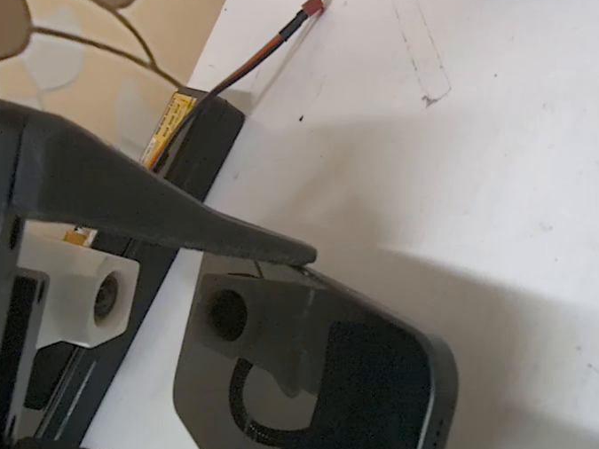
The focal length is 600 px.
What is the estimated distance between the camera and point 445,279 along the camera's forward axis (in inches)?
7.02

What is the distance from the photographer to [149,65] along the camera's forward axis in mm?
599

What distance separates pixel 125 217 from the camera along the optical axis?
0.535 feet

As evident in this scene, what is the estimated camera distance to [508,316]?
154 millimetres

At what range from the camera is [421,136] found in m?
0.220

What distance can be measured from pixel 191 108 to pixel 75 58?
22.1 centimetres

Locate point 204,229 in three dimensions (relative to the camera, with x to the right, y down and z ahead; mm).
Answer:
(-25, 2, 169)

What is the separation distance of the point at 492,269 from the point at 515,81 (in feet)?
0.206

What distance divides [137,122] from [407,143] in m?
0.422

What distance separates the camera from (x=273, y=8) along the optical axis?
429 millimetres

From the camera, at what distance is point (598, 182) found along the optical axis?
0.484 feet

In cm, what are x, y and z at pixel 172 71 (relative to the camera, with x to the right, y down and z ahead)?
(-11.8, -13.8, 61.0)

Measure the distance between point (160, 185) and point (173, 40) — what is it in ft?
1.560

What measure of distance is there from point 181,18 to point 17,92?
0.538 feet

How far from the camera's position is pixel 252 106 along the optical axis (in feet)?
1.248

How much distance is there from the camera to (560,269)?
146 mm

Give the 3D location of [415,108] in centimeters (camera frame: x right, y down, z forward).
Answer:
(4.7, -4.2, 23.0)

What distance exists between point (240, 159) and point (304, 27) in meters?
0.083
